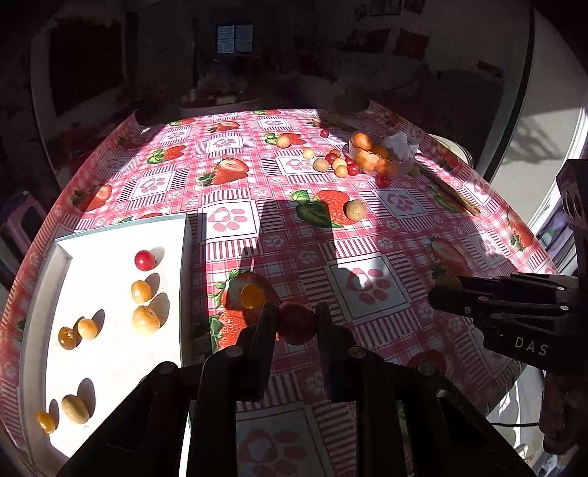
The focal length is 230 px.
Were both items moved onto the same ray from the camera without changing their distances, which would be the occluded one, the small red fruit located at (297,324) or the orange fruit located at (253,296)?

the orange fruit

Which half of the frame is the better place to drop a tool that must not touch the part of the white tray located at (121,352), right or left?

right

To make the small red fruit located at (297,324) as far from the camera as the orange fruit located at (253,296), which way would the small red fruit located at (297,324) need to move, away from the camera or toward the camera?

away from the camera

